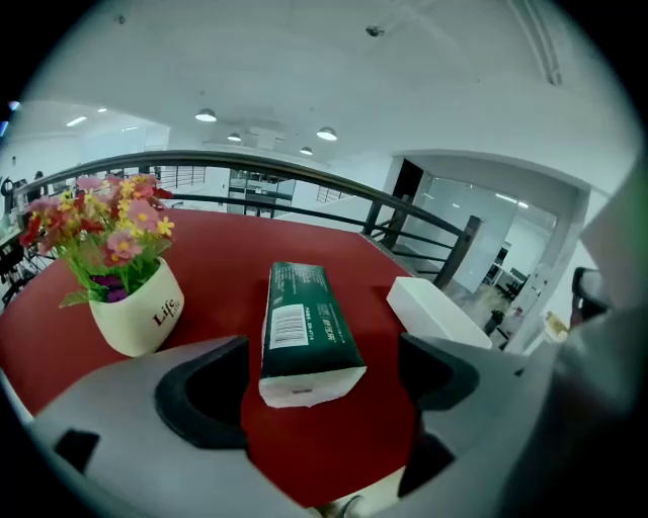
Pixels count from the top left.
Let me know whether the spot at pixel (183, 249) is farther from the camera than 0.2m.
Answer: Yes
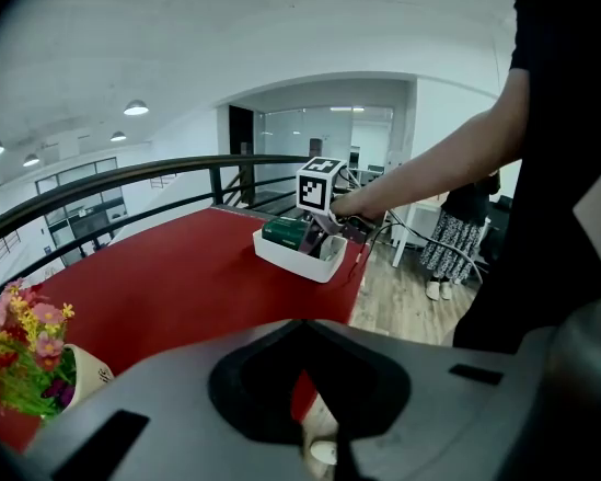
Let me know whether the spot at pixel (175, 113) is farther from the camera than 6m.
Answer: No
